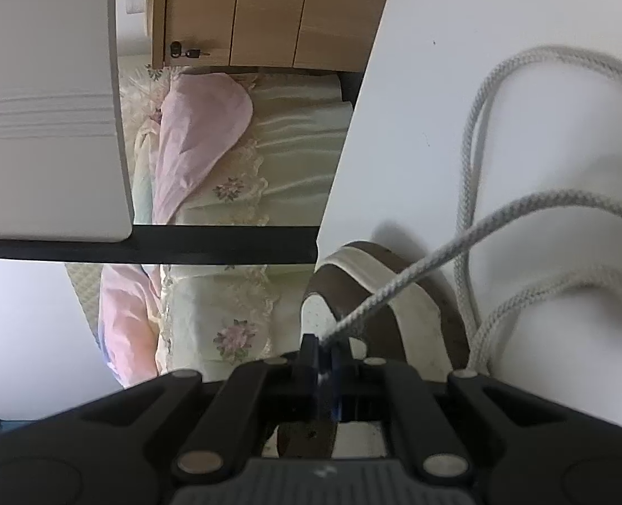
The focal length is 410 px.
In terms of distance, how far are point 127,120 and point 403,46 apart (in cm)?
113.0

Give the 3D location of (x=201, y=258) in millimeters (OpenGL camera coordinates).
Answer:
(-109, -6, -406)

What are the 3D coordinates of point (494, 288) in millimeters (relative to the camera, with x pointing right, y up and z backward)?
(79, -16, -167)

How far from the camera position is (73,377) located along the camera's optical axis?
230.6cm

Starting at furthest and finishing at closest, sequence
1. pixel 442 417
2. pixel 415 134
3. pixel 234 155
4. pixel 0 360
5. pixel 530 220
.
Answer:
pixel 0 360 > pixel 234 155 > pixel 415 134 > pixel 530 220 > pixel 442 417

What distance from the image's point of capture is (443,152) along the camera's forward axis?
7.74 inches

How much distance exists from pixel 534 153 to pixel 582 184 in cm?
2.6

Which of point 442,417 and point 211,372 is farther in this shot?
point 211,372

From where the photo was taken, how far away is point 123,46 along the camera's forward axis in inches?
42.26

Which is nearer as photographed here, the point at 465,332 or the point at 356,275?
the point at 465,332

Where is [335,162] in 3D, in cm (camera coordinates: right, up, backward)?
(4.7, 17.5, -79.1)

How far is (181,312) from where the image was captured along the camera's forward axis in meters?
0.586

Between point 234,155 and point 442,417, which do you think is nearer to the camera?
point 442,417

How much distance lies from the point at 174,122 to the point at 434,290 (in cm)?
85.5

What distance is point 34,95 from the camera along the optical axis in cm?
24.3

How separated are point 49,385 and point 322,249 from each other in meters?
2.784

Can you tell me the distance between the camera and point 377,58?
0.256 metres

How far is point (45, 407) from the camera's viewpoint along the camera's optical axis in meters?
2.543

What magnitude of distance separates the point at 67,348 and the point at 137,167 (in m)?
1.576

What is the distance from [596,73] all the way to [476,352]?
120mm

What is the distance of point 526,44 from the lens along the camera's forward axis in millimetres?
131

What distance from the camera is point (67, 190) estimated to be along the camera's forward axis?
320 mm

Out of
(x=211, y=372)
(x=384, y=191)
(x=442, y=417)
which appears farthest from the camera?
(x=211, y=372)
